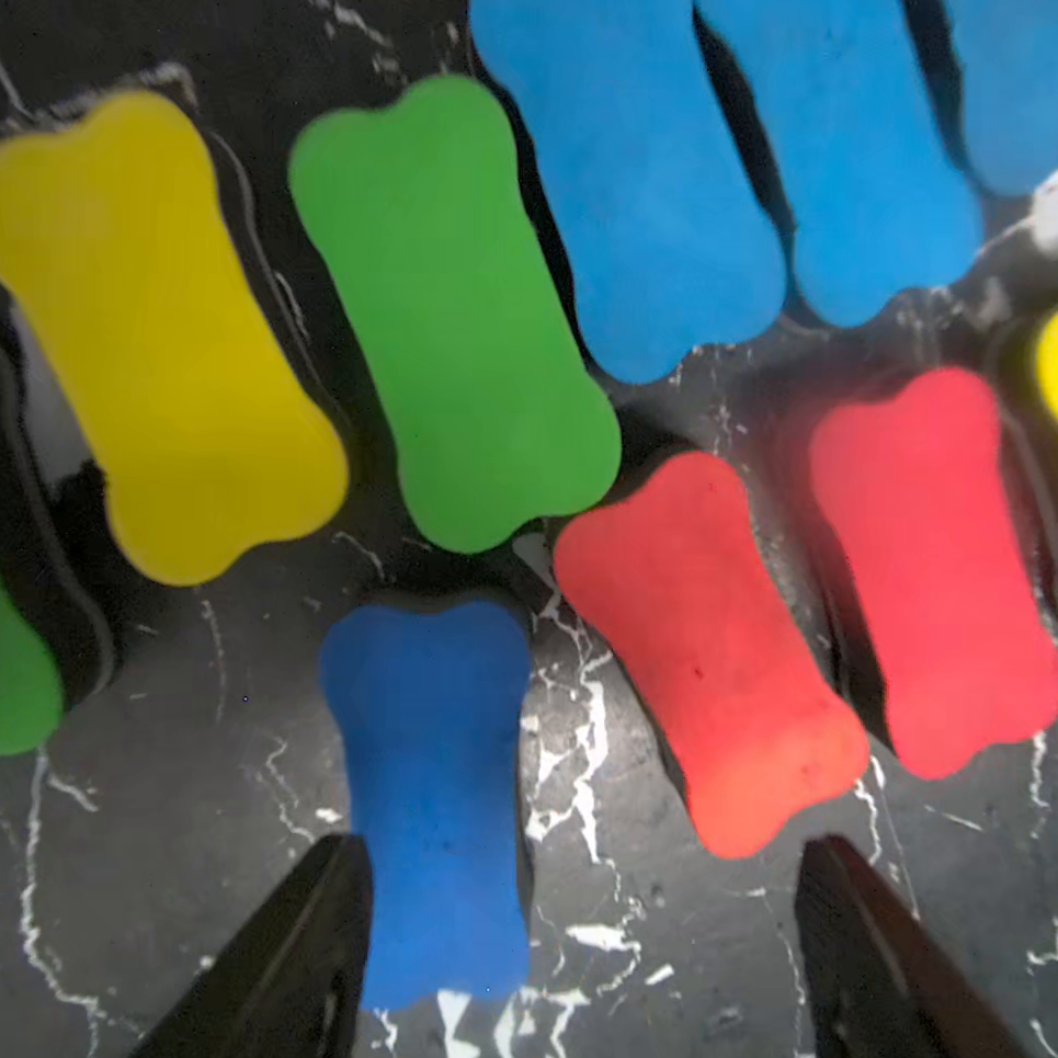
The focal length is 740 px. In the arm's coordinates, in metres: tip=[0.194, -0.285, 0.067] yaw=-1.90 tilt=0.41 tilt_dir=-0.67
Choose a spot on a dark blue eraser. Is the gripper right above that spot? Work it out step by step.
Dark blue eraser: at (431, 796)
Where the gripper would land: (550, 695)
Error right in the picture ~ -0.023 m
Error up in the picture ~ -0.008 m
Picture right, in the arm's axes = (cos(yaw), sin(yaw)) = (cos(-1.90), sin(-1.90)) = (-0.323, -0.946)
Picture up, in the arm's axes = (-sin(yaw), cos(yaw)) = (0.946, -0.323)
Move = error right * picture right + error up * picture up = -0.023 * (-0.323, -0.946) + (-0.008) * (0.946, -0.323) = (0.000, 0.024) m
Target = tip + move = (0.194, -0.285) + (0.000, 0.024) = (0.194, -0.261) m
Length of the move = sqrt(0.000**2 + 0.024**2) = 0.024 m
Lined up (within 0.02 m)? 0.024 >= 0.02, so no
